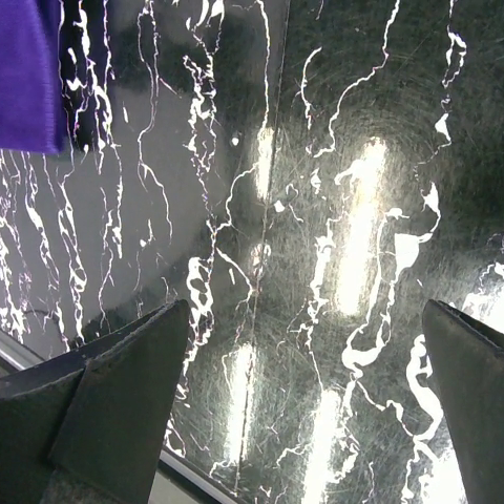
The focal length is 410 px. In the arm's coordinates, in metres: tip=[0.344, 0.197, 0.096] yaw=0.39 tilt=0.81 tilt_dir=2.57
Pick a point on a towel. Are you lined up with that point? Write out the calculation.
Towel: pixel (17, 112)
Spot straight below the gripper: (387, 260)
Offset right in the picture ≈ -0.315 m
Offset up in the picture ≈ 0.093 m
Picture right, in the arm's axes = (cos(yaw), sin(yaw)) = (cos(0.39), sin(0.39)) = (0.925, 0.380)
Picture up, in the arm's axes = (-sin(yaw), cos(yaw)) = (-0.380, 0.925)
Move = offset right · picture right + offset up · picture up = -0.315 · (0.925, 0.380) + 0.093 · (-0.380, 0.925) = (-0.327, -0.034) m
Goal = tip + move = (0.344, 0.197) + (-0.327, -0.034) = (0.017, 0.163) m
Length of the move = √((-0.327)² + (-0.034)²) = 0.329 m
Lined up (within 0.02 m)? 0.329 ≥ 0.02, so no
